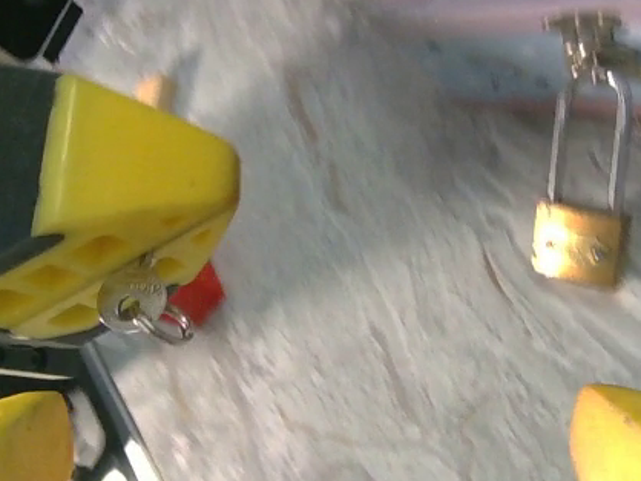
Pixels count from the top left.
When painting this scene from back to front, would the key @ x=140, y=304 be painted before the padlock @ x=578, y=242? No
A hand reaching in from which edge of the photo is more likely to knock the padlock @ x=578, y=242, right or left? Right
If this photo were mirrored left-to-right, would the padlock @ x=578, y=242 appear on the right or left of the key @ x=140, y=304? Left
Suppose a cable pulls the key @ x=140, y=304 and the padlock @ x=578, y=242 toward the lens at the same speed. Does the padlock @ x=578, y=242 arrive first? No
